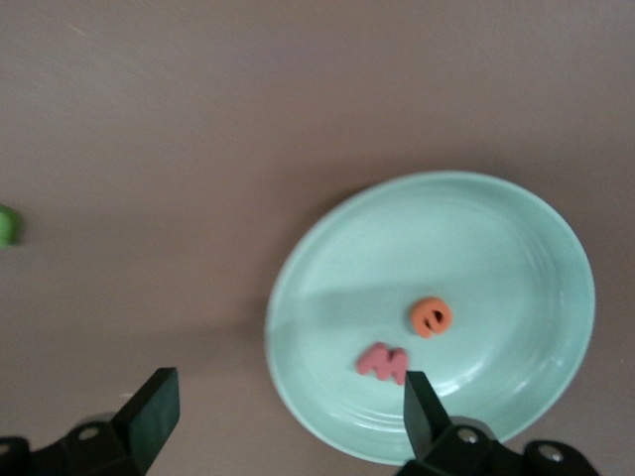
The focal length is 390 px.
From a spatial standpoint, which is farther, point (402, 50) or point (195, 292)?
point (195, 292)

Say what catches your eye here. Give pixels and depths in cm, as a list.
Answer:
- green plate [326, 297]: 24.1 cm

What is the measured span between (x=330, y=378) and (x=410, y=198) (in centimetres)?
12.9

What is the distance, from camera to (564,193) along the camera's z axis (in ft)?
0.776

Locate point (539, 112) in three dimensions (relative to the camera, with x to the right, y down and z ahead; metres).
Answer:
(0.128, -0.074, 0.222)

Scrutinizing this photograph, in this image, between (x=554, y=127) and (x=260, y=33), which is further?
(x=554, y=127)

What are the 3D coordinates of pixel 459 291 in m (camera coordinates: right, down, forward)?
(0.090, 0.033, 0.247)

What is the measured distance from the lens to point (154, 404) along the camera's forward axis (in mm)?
128

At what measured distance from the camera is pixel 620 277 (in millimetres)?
256

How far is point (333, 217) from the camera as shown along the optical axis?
8.31 inches

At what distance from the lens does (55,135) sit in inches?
8.30

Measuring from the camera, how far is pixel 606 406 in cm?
28.5

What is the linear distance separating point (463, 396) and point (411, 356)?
0.051 meters

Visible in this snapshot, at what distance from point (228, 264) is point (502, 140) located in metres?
0.180

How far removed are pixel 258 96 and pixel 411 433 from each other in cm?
17.9

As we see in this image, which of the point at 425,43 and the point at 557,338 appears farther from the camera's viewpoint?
the point at 557,338

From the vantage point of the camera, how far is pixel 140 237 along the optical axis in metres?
0.230

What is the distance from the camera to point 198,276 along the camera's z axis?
0.239 metres
